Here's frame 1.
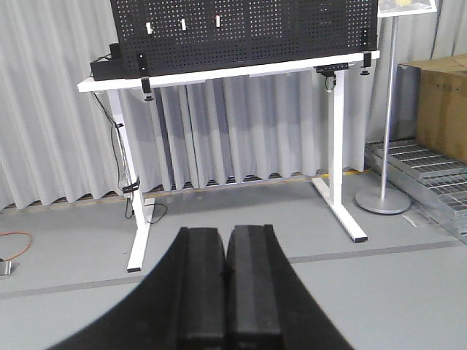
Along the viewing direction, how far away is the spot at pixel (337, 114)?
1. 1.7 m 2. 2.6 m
1. 1.7 m
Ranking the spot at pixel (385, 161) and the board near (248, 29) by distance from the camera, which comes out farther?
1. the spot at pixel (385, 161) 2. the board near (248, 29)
1. the spot at pixel (385, 161)
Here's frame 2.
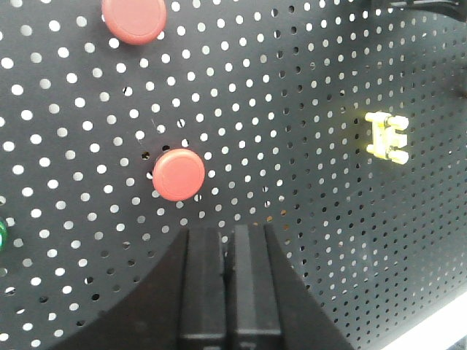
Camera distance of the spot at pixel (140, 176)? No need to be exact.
0.3 m
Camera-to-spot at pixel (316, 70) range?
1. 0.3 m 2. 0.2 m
1. 0.3 m
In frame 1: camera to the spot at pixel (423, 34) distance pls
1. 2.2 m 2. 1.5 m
1. 2.2 m
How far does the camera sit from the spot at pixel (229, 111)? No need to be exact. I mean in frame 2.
0.3 m
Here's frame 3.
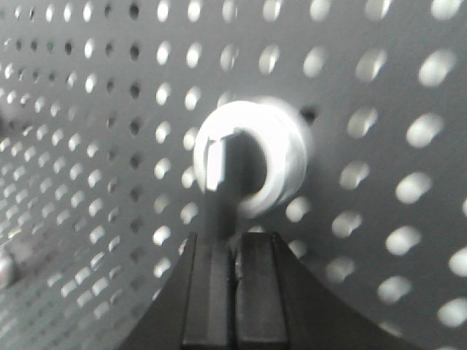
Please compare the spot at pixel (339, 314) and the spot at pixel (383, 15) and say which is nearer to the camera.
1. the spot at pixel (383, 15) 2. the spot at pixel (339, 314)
2. the spot at pixel (339, 314)
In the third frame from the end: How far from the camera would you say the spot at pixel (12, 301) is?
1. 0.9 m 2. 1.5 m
2. 1.5 m
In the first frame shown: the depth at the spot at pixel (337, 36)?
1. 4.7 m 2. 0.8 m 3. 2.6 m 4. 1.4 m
4. 1.4 m
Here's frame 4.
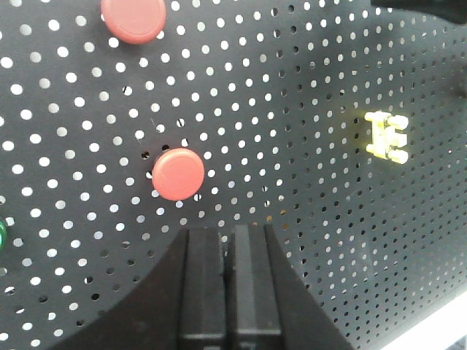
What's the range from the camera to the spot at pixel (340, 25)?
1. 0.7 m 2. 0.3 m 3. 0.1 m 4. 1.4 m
2. 0.3 m
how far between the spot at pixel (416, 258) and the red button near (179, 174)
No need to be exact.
0.4 m
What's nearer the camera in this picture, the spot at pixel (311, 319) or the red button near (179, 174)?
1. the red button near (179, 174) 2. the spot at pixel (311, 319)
2. the spot at pixel (311, 319)
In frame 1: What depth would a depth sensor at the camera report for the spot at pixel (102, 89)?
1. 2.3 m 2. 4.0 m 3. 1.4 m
3. 1.4 m
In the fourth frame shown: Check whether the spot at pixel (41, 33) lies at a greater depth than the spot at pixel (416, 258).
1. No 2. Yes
1. No
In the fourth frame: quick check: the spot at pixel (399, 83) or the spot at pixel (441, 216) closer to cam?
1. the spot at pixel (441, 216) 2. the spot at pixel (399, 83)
2. the spot at pixel (399, 83)
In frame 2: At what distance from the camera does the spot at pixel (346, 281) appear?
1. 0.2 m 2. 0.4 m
2. 0.4 m
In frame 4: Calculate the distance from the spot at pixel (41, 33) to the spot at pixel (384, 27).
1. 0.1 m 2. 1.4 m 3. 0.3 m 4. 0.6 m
3. 0.3 m
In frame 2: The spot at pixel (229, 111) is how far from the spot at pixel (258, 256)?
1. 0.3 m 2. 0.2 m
2. 0.2 m
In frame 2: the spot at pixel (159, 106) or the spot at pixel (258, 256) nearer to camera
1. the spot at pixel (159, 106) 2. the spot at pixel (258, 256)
2. the spot at pixel (258, 256)
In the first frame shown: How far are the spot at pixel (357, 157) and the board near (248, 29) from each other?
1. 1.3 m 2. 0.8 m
1. 1.3 m
